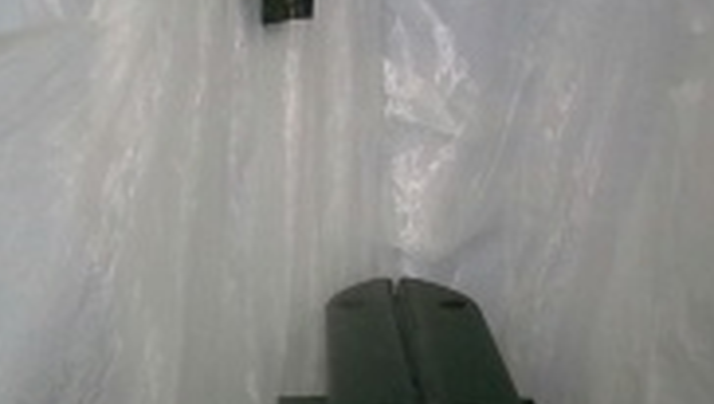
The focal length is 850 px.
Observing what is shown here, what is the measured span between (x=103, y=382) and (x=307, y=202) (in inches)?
1.42

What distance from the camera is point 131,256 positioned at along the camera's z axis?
11.2 centimetres

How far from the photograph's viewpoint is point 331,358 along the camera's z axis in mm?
89

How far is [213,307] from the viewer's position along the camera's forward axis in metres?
0.112

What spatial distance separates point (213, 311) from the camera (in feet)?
0.369

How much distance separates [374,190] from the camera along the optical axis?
0.116 metres

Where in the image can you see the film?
[76, 343]

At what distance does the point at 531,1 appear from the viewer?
0.123 m

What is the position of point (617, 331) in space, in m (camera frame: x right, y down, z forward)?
(0.035, 0.018, 0.115)

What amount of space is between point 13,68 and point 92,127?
0.043 feet

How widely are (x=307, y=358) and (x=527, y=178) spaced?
38mm

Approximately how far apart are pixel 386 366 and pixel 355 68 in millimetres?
47

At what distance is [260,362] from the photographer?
4.41 inches

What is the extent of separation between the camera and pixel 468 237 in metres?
0.115

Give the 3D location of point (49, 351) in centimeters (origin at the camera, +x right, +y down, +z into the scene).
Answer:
(-4.0, 1.9, 10.7)
